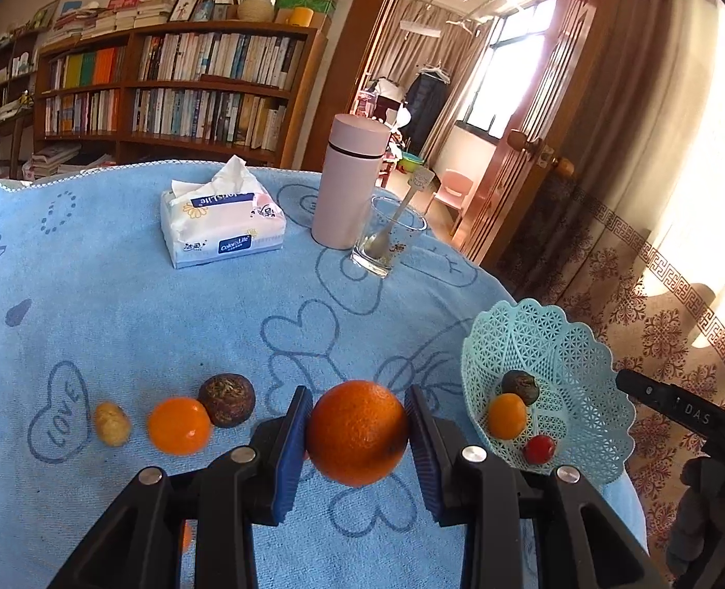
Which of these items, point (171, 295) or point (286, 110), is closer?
point (171, 295)

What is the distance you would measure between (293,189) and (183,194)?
18.6cm

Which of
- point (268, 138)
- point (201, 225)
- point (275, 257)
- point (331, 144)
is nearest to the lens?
point (201, 225)

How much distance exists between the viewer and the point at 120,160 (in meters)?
1.072

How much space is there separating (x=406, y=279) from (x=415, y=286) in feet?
0.051

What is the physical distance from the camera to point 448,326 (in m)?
0.348

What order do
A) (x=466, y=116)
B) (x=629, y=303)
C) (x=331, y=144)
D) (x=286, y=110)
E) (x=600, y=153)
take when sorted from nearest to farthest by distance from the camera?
1. (x=331, y=144)
2. (x=629, y=303)
3. (x=600, y=153)
4. (x=286, y=110)
5. (x=466, y=116)

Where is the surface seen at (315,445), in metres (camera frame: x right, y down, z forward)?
(-0.015, 0.049, 0.095)

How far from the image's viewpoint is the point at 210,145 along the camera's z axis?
3.611 feet

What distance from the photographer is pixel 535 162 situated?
621mm

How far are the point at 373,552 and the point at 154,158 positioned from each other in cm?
161.2

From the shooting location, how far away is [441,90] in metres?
3.743

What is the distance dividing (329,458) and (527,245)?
3.681 feet

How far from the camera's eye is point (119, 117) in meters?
0.971

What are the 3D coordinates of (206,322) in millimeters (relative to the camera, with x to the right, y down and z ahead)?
(-131, 22, 245)

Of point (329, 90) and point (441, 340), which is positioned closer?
point (441, 340)

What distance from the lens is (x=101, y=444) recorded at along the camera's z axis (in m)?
0.140

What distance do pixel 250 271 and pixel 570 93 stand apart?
0.756m

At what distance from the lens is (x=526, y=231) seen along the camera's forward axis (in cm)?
100.1

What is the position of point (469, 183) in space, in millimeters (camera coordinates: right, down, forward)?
(1045, -1098, 2878)

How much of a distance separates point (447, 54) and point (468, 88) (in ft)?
2.853

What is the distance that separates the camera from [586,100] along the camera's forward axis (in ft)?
2.337

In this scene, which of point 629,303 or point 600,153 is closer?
point 629,303
